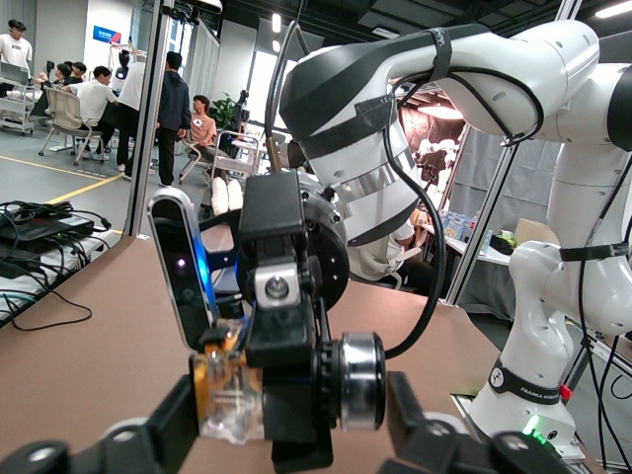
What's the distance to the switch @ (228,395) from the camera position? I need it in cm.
13.9 centimeters.
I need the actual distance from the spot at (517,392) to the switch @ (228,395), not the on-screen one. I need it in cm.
76.9 centimeters.
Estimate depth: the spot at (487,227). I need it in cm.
150.1 centimeters.
